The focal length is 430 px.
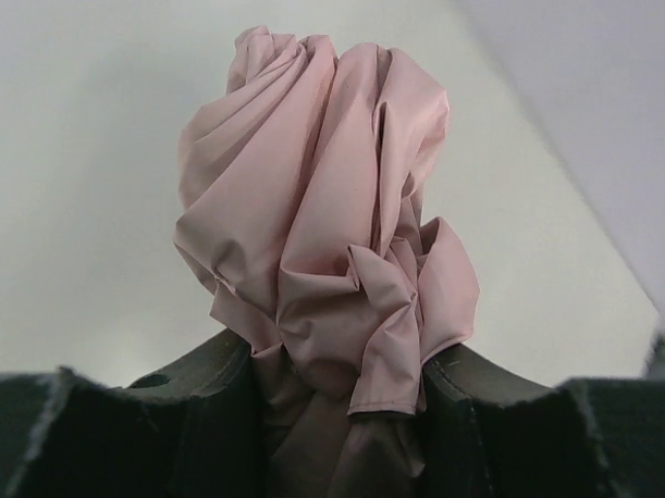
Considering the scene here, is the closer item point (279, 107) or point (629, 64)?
point (279, 107)

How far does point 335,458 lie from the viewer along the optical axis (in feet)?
0.32

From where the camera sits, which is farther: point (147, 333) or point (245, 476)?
point (147, 333)

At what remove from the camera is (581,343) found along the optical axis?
53.7 centimetres

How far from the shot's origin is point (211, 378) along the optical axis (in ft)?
0.26

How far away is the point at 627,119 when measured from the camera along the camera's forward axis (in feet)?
1.36

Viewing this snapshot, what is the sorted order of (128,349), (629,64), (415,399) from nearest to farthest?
(415,399) → (128,349) → (629,64)

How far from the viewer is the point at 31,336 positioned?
25.7 cm

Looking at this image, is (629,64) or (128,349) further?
(629,64)

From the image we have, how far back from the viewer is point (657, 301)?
23.00 inches

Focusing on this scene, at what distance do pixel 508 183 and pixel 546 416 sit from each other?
50.1cm

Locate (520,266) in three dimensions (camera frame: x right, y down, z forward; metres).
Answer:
(0.219, 0.020, 0.493)

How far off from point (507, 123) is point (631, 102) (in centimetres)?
12.4

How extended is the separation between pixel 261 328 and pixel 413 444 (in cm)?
4.3

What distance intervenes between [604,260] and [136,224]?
57.8 cm

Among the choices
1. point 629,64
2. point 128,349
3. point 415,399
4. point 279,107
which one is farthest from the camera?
point 629,64

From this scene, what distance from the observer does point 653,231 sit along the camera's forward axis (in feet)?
1.64

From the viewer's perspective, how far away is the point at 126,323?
0.28 metres

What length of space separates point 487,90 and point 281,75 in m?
0.43

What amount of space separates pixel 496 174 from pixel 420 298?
0.43m

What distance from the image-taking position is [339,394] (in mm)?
98

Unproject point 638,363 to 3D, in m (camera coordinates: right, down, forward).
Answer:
(0.440, 0.165, 0.600)

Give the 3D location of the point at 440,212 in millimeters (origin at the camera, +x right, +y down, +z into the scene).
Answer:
(110, -38, 436)
